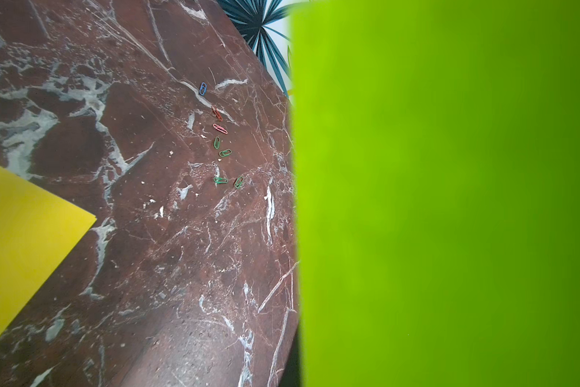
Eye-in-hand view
If the hand keeps moving straight where it points, how far until the fingertips are level with the yellow document at pixel (x=26, y=227) in inches?
Answer:
Roughly 3.4 inches.
how much to nudge the hand left or right for the yellow document at pixel (x=26, y=227)
(Unit: inches)
Answer:
Left by 8.7 inches.
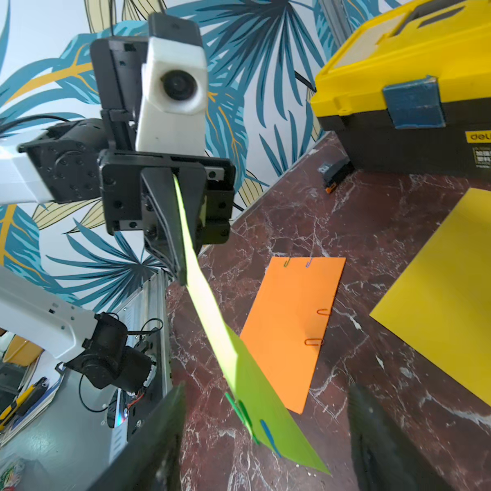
If the hand keeps moving straight where it points, how far until the fingertips are level with the yellow sheet at pixel (x=489, y=299) in inches?
Answer:
Roughly 6.6 inches.
how much to nudge the hand left or right for the yellow sheet at pixel (x=489, y=299)
(Unit: inches)
Answer:
Right by 9.0 inches.
